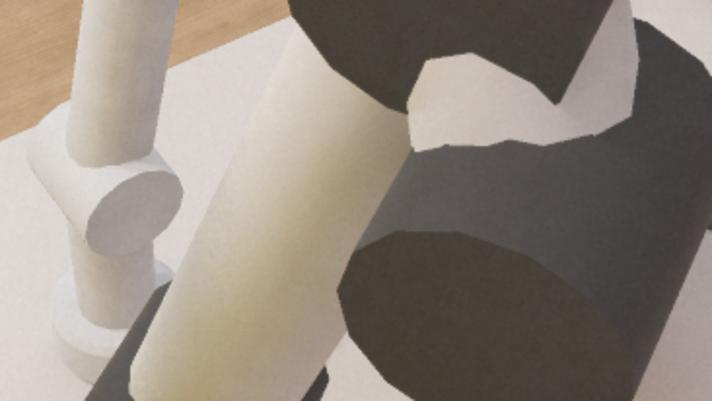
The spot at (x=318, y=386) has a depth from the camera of 88.2 cm.
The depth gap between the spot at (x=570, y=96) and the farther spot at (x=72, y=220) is 39.4 cm.
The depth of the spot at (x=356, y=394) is 105.8 cm.
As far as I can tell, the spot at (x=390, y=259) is 55.9 cm from the camera.
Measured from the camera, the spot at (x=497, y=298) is 55.2 cm away.
